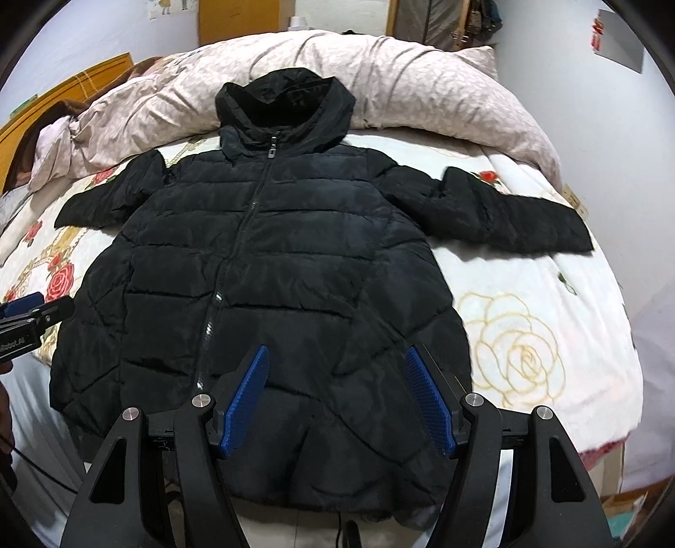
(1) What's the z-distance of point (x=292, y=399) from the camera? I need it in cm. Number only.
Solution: 20.1
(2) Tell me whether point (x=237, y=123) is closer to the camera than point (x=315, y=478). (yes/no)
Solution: no
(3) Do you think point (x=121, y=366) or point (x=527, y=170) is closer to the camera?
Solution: point (x=121, y=366)
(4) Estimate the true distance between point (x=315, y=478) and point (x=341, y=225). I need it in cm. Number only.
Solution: 27.8
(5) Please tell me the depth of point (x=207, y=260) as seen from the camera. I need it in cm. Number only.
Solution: 28.0
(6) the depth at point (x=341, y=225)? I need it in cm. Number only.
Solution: 32.2
